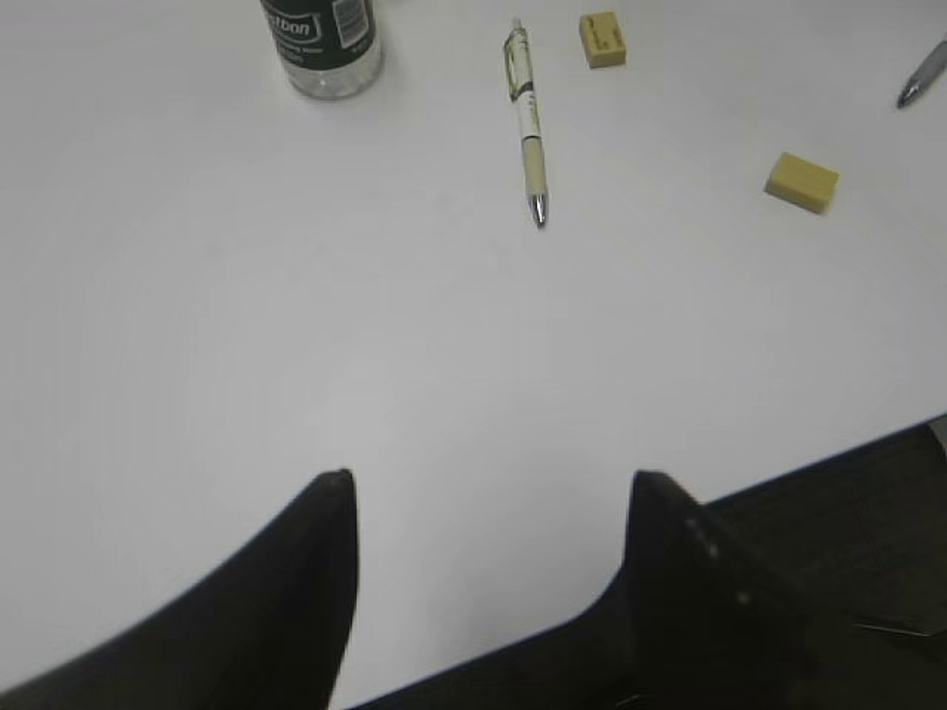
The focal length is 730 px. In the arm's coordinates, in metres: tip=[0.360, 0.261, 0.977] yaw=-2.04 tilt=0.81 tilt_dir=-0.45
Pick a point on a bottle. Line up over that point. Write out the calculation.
Bottle: pixel (327, 37)
Going straight down, the gripper lands at: (484, 612)
Offset right in the picture ≈ -0.086 m
Offset up in the picture ≈ 0.280 m
Picture right, in the arm's axes = (cos(yaw), sin(yaw)) = (cos(-2.04), sin(-2.04)) = (-0.452, -0.892)
Picture up, in the arm's axes = (-sin(yaw), cos(yaw)) = (0.892, -0.452)
Move = offset right × picture right + offset up × picture up = -0.086 × (-0.452, -0.892) + 0.280 × (0.892, -0.452) = (0.289, -0.050) m
New position = tip + move = (0.360, 0.261) + (0.289, -0.050) = (0.649, 0.211) m
Distance to move = √(0.289² + (-0.050)²) = 0.293 m
Lined up before moving (within 0.02 m)? 0.293 ≥ 0.02, so no
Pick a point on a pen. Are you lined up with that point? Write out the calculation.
Pen: pixel (518, 45)
Going straight down, the gripper lands at: (484, 612)
Offset right in the picture ≈ 0.017 m
Offset up in the picture ≈ 0.315 m
Picture right, in the arm's axes = (cos(yaw), sin(yaw)) = (cos(-2.04), sin(-2.04)) = (-0.452, -0.892)
Picture up, in the arm's axes = (-sin(yaw), cos(yaw)) = (0.892, -0.452)
Move = offset right × picture right + offset up × picture up = 0.017 × (-0.452, -0.892) + 0.315 × (0.892, -0.452) = (0.273, -0.158) m
New position = tip + move = (0.360, 0.261) + (0.273, -0.158) = (0.633, 0.103) m
Distance to move = √(0.273² + (-0.158)²) = 0.315 m
Lined up (within 0.02 m)? 0.315 ≥ 0.02, so no
